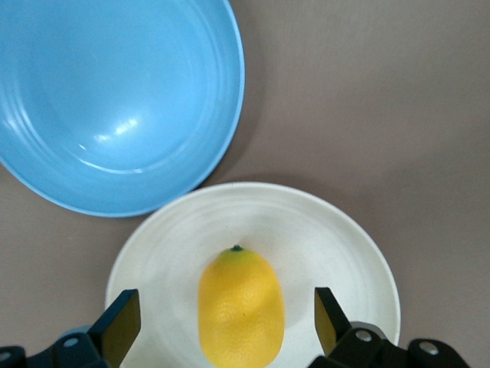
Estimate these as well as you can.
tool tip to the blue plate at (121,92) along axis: 0.080 m.
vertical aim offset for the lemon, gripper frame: Down: 0.020 m.
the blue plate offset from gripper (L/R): Left: 0.086 m.
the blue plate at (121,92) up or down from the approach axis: Up.
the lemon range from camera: 0.193 m.
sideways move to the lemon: Right: 0.007 m.
